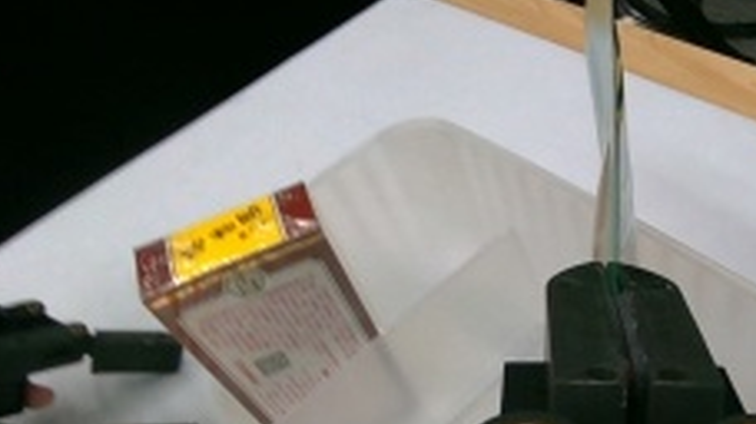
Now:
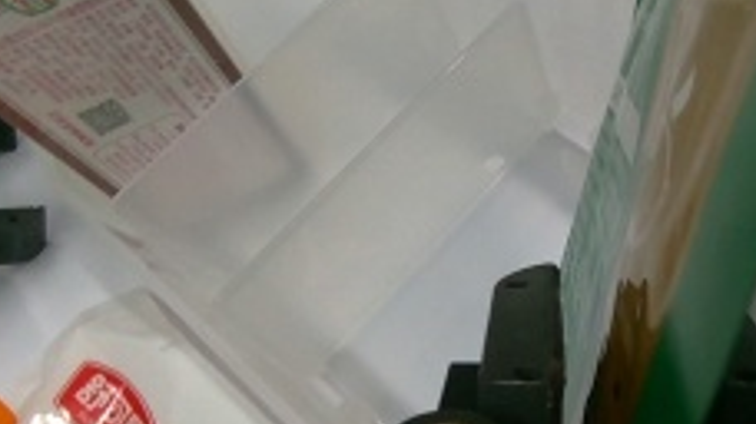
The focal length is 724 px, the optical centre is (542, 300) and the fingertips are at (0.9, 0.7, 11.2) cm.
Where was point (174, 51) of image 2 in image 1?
[332, 317]
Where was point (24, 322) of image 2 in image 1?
out of view
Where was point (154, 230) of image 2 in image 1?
out of view
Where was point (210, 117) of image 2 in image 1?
[350, 366]
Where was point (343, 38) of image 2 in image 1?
[459, 304]
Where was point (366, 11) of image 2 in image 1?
[479, 284]
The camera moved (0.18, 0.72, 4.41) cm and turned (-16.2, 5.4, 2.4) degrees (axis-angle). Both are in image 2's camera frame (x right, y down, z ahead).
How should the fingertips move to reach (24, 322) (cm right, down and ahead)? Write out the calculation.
In image 1: out of view, so can't triangulate
Depth ≈ 26.9 cm
Right of the camera ≈ -19.5 cm
Down from the camera ≈ 0.8 cm
From the fingertips = (right, down, depth) − fingertips = (-19.5, 0.8, 26.9) − (0.9, 0.7, 11.2) = (-20.4, 0.1, 15.7) cm
Between the fingers? no
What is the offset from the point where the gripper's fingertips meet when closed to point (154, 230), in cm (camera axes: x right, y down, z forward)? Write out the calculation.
In image 1: out of view, so can't triangulate
Depth ≈ 22.0 cm
Right of the camera = (x − centre x) × depth ÷ focal length = (154 − 542) × 22.0 ÷ 724 = -11.8 cm
Down from the camera = (y − centre y) × depth ÷ focal length = (230 − 300) × 22.0 ÷ 724 = -2.1 cm
From the fingertips = (right, down, depth) − fingertips = (-11.8, -2.1, 22.0) − (0.9, 0.7, 11.2) = (-12.7, -2.8, 10.8) cm
Between the fingers? no
